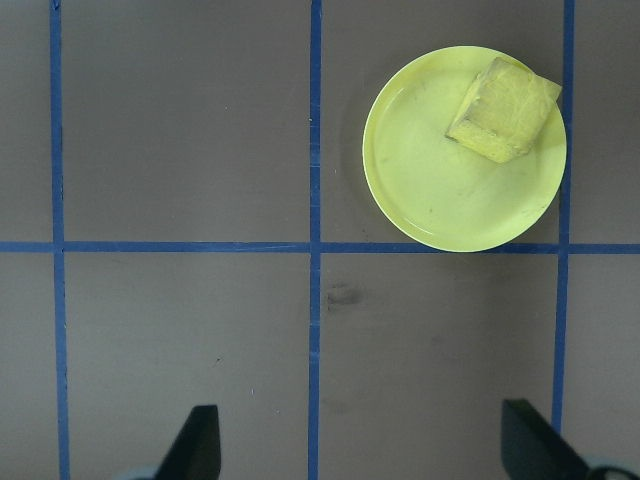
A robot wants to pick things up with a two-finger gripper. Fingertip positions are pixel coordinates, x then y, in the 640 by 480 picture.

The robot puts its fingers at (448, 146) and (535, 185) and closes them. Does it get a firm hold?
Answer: No

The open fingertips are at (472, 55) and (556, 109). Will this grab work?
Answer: Yes

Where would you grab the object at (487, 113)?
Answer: [[479, 156], [515, 62]]

